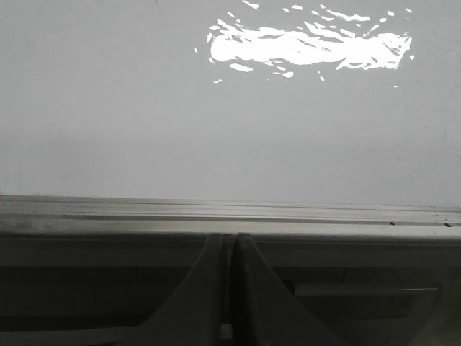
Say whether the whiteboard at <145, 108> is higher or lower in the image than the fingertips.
Higher.
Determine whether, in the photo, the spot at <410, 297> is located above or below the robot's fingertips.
Below.
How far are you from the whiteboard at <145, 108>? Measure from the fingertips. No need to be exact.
4 inches.
